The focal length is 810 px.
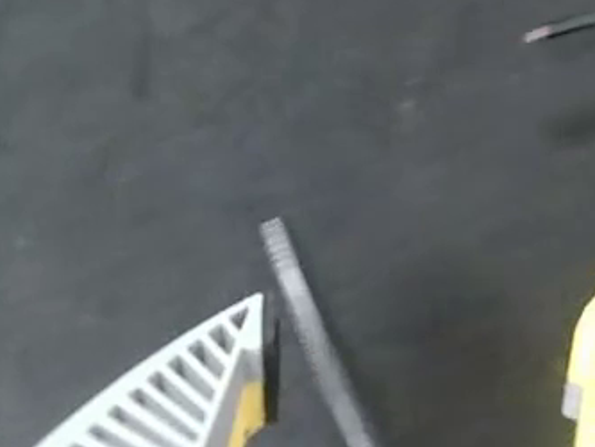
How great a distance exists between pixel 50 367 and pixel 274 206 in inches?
2.45

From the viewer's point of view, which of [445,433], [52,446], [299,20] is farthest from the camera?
[299,20]

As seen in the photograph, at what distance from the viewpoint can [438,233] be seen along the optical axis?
0.192m

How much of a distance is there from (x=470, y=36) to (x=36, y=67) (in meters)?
0.109

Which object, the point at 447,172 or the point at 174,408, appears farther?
the point at 447,172

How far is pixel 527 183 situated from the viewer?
195mm

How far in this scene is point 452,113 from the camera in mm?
199

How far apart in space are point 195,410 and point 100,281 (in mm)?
91

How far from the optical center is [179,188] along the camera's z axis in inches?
7.67

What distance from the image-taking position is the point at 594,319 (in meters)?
0.124

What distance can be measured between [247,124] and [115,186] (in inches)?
1.38

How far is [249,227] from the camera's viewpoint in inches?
7.59

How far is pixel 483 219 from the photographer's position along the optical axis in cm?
19.3

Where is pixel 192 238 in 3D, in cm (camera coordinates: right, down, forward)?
(-2.5, 0.4, 19.2)

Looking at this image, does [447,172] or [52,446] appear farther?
[447,172]

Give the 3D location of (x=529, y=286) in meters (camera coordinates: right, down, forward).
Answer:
(0.054, 0.015, 0.190)

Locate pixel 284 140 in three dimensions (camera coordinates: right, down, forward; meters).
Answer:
(-0.003, -0.020, 0.197)

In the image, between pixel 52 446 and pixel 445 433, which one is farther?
pixel 445 433

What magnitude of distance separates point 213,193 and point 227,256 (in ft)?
0.051

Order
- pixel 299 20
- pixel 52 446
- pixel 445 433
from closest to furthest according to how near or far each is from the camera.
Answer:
pixel 52 446
pixel 445 433
pixel 299 20

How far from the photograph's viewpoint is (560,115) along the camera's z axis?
0.199 meters

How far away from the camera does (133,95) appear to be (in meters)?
0.200
